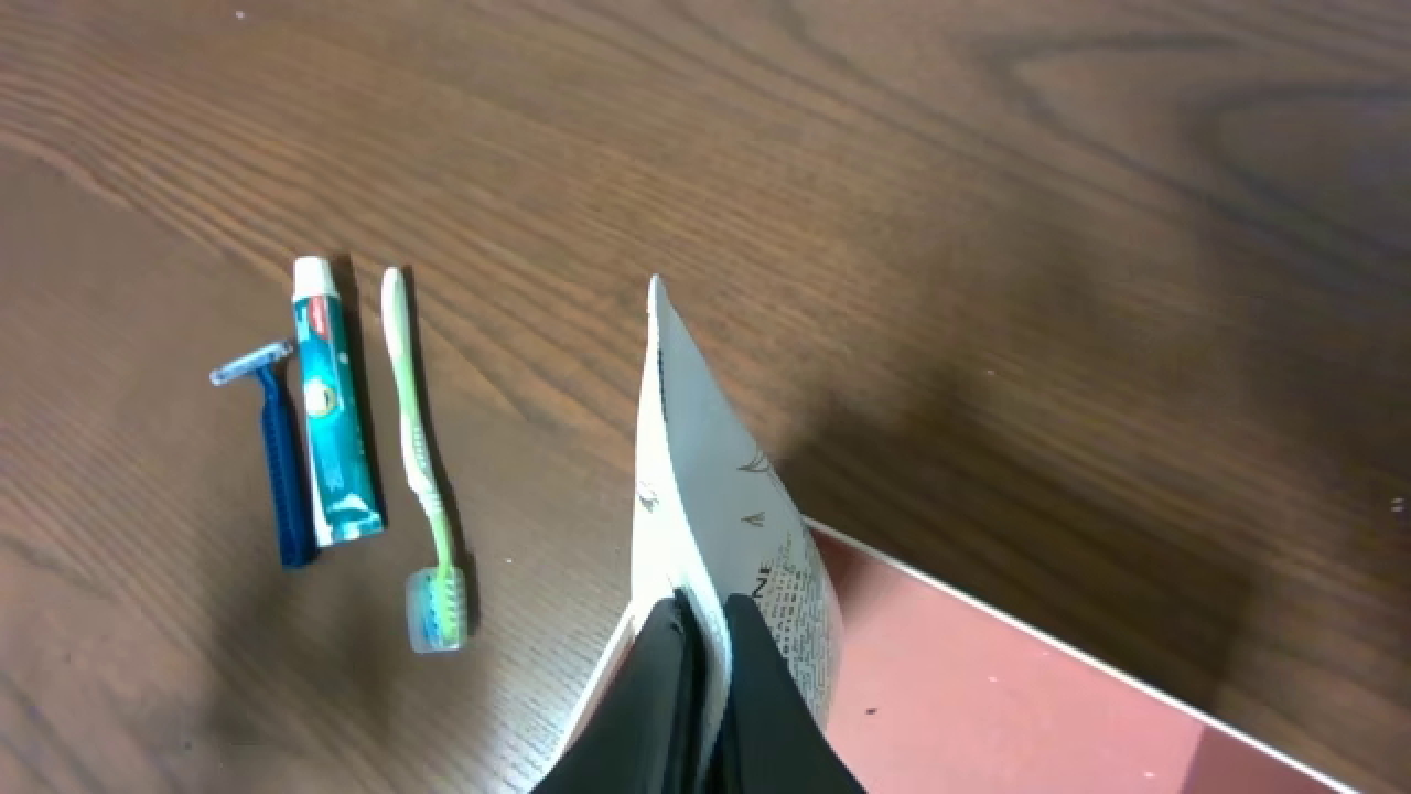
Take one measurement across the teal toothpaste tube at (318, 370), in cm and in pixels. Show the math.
True size ≈ 14.5 cm
Edges: (297, 260), (351, 539)
Size in pixels = √((351 - 297)² + (539 - 260)²) = 284 px
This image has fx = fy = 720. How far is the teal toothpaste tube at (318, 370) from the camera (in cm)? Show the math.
Depth = focal length × true size / size in pixels = 720 × 14.5 / 284 = 36.8 cm
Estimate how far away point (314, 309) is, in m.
0.35
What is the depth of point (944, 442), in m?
0.29
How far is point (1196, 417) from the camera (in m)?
0.28
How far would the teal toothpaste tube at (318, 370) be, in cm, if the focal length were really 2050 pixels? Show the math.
Depth = focal length × true size / size in pixels = 2050 × 14.5 / 284 = 104.7 cm
